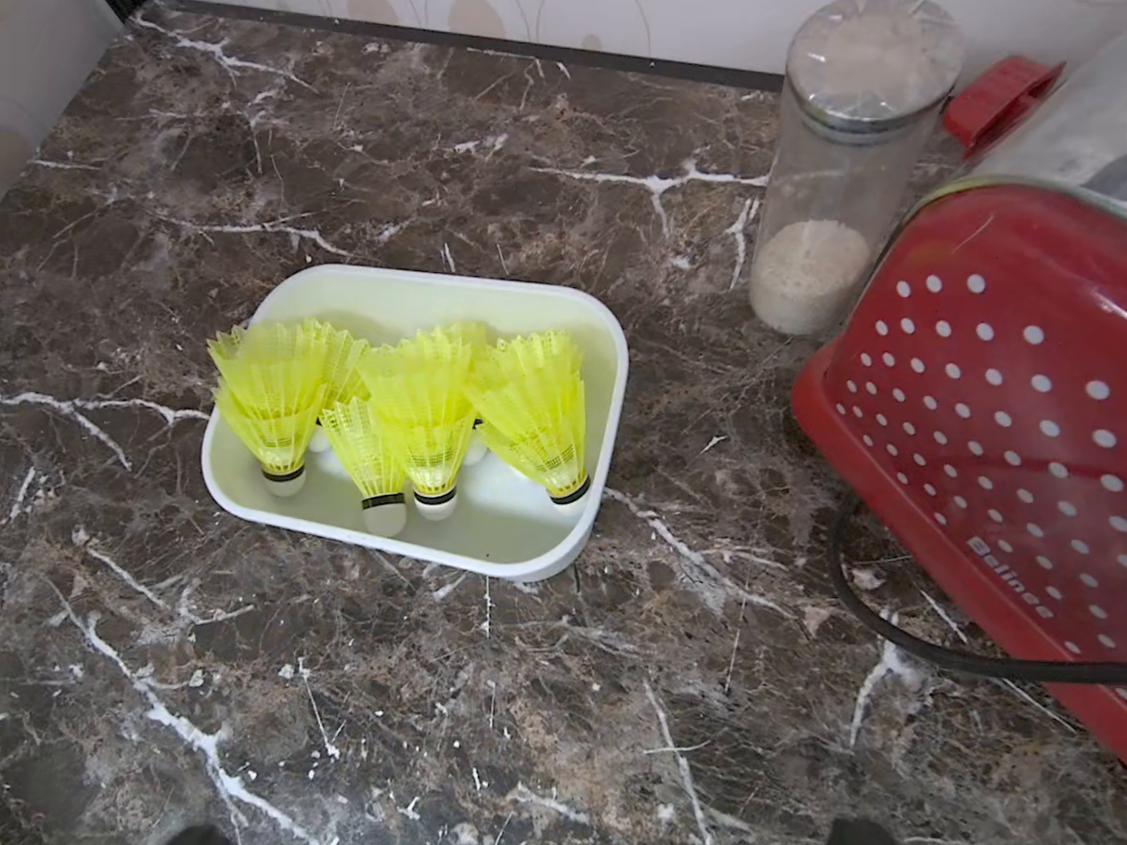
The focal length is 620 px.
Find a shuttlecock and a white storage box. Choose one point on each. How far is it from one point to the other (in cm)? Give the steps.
Shuttlecock: pixel (268, 360), depth ~ 37.9 cm
White storage box: pixel (510, 535), depth ~ 38.8 cm
Offset across the image ~ 17.7 cm
Depth offset = 38.8 - 37.9 = 0.9 cm
Straight-line distance = sqrt(offset across the image**2 + depth offset**2) = sqrt(17.7**2 + 0.9**2) = 17.7 cm
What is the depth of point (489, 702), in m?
0.36
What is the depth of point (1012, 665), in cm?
22.3
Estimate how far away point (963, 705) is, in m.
0.32
